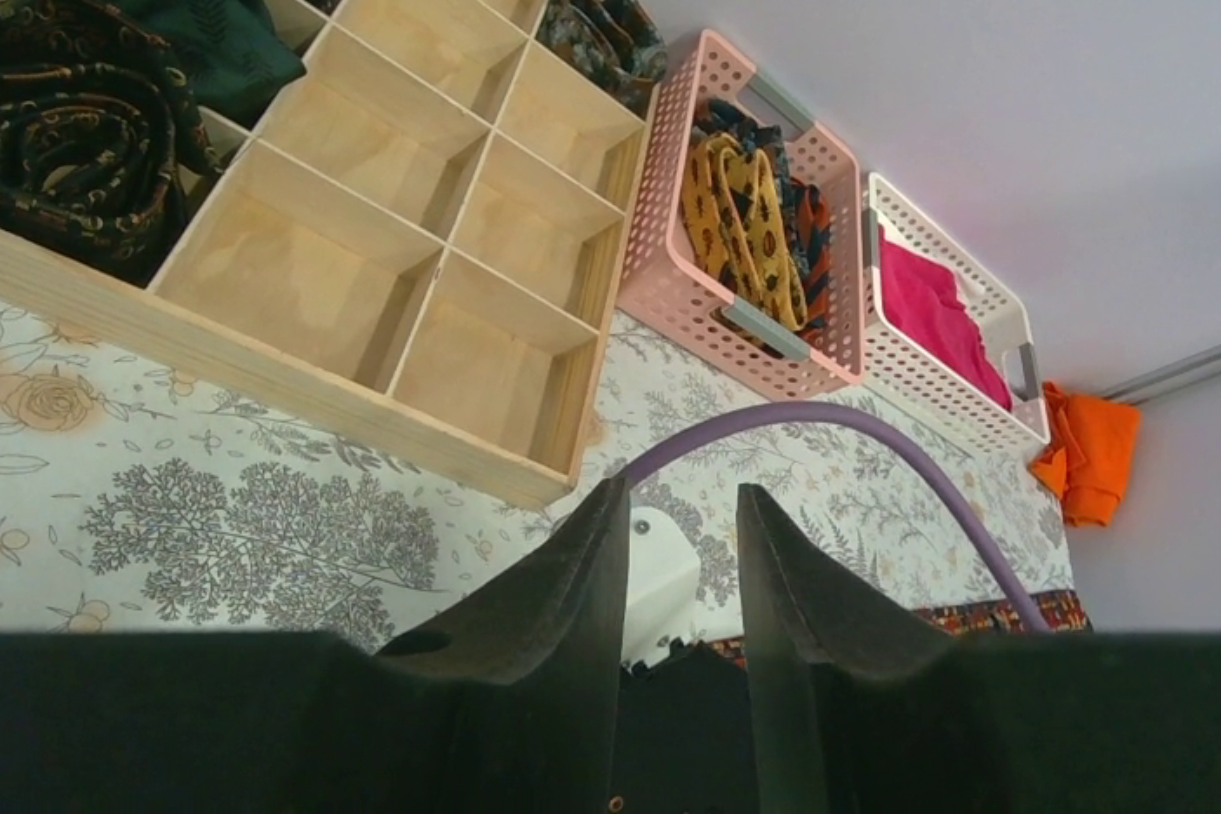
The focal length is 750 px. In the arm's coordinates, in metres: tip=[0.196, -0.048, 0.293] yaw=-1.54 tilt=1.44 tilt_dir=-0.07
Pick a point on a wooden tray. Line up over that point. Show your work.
Wooden tray: at (383, 287)
Going straight down, the gripper lands at: (312, 689)
Gap right in the picture ≈ -0.018 m, after correcting for the viewing angle (in raw pixels, the point is right of the landing spot)
Gap up in the picture ≈ 0.225 m
Picture right, in the arm's axes = (cos(yaw), sin(yaw)) = (cos(-1.54), sin(-1.54)) = (0.031, -1.000)
Picture up, in the arm's axes = (-sin(yaw), cos(yaw)) = (1.000, 0.031)
Move = gap right × picture right + gap up × picture up = -0.018 × (0.031, -1.000) + 0.225 × (1.000, 0.031) = (0.224, 0.025) m
Target = tip + move = (0.196, -0.048) + (0.224, 0.025) = (0.420, -0.023) m
Distance to move = √(0.224² + 0.025²) = 0.225 m
Lined up to begin with (within 0.02 m)? 0.225 ≥ 0.02, so no
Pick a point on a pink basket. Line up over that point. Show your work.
Pink basket: at (670, 296)
Going straight down, the gripper lands at: (312, 689)
Gap right in the picture ≈ 0.166 m
Gap up in the picture ≈ 0.286 m
Picture right, in the arm's axes = (cos(yaw), sin(yaw)) = (cos(-1.54), sin(-1.54)) = (0.031, -1.000)
Picture up, in the arm's axes = (-sin(yaw), cos(yaw)) = (1.000, 0.031)
Move = gap right × picture right + gap up × picture up = 0.166 × (0.031, -1.000) + 0.286 × (1.000, 0.031) = (0.291, -0.157) m
Target = tip + move = (0.196, -0.048) + (0.291, -0.157) = (0.487, -0.205) m
Distance to move = √(0.291² + (-0.157)²) = 0.331 m
Lined up to begin with (within 0.02 m)? 0.331 ≥ 0.02, so no
